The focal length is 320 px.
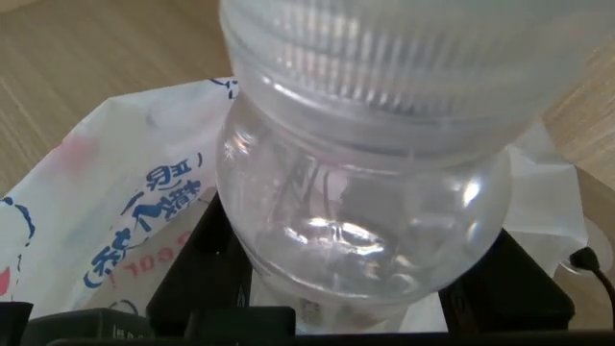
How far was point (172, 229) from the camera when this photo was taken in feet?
0.788

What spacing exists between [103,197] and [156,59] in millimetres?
168

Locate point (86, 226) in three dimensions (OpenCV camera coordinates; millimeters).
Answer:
(-122, 30, 172)

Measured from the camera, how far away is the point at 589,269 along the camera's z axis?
0.740 ft

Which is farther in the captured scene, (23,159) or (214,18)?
(214,18)

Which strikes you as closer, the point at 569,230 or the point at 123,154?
the point at 123,154

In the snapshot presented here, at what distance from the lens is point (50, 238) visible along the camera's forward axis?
15.8 cm

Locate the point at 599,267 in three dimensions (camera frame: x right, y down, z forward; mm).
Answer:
(211, 69, 226)

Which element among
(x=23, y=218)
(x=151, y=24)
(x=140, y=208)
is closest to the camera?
(x=23, y=218)

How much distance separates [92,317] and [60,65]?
0.805 ft

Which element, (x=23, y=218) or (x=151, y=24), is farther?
(x=151, y=24)

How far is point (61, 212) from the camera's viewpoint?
15.6 centimetres

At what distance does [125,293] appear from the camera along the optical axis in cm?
22.0

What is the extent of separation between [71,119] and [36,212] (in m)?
0.136

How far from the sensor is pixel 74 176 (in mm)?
153

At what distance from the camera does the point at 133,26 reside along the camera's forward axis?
0.307m

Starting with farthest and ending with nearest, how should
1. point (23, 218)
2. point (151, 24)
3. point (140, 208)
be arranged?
point (151, 24)
point (140, 208)
point (23, 218)

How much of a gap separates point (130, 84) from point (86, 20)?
102 mm

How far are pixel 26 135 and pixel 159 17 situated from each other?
16.2cm

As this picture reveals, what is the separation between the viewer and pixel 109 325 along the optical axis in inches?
5.54

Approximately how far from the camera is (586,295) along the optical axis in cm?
21.6

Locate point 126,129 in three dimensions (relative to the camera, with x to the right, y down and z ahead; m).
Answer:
(-0.088, -0.021, 0.154)

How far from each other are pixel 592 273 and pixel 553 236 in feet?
0.106
